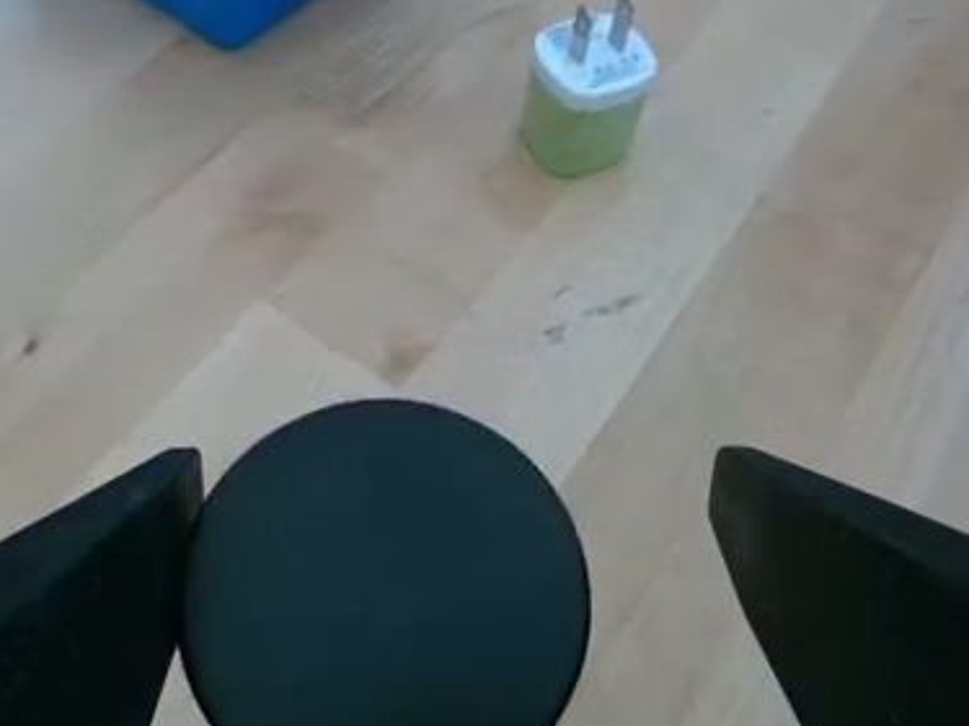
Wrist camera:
Width of the green plug charger please. Round it. Roughly 3 centimetres
longest dimension the green plug charger
Round it. Roughly 5 centimetres
Distance between the black top cap at pixel (383, 592) and the green plug charger at pixel (587, 94) please
Round it. Roughly 17 centimetres
From the camera's point of view, which is nearer: the green plug charger or the black top cap? The black top cap
